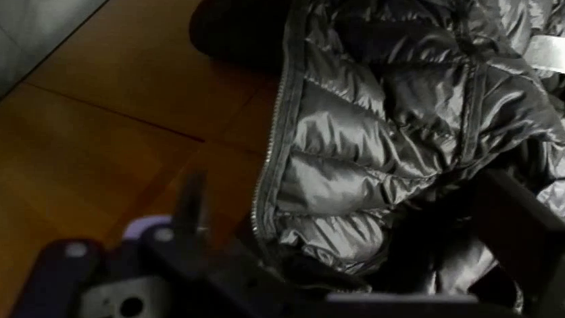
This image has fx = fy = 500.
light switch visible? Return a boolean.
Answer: false
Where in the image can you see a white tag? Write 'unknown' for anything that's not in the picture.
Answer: <550, 53>
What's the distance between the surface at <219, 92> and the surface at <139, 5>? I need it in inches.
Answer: 18.6
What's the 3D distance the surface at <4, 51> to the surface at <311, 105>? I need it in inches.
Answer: 37.1
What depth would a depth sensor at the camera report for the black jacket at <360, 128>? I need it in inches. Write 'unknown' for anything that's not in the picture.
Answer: 13.3
